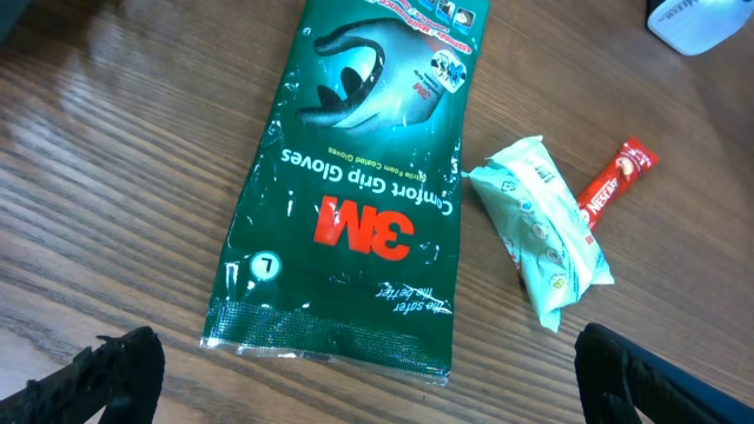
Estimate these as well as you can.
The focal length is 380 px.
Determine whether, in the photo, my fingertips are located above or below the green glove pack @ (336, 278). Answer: In the photo, the fingertips are below the green glove pack @ (336, 278).
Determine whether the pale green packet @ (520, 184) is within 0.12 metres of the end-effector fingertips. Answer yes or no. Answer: no
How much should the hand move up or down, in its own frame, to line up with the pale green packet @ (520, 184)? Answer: It's 0.022 metres down in the gripper's frame.
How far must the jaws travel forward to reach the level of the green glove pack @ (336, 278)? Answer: That'd be 0.105 metres.
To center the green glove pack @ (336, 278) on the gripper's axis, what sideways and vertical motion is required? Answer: Go 0.022 metres to the left and 0.055 metres down.
